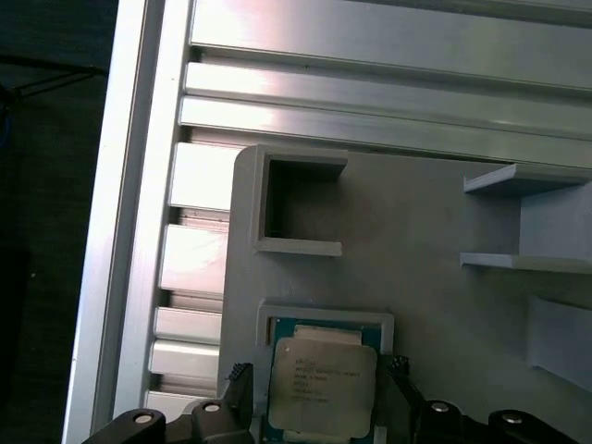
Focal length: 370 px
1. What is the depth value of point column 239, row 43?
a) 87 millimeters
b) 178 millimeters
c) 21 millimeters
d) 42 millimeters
b
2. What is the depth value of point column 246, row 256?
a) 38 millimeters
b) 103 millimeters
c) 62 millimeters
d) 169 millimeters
d
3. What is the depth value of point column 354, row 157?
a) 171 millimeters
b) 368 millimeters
a
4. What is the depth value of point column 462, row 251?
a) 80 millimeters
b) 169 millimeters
b
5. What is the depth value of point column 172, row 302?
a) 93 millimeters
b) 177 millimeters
b
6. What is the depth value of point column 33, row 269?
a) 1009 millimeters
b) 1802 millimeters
a
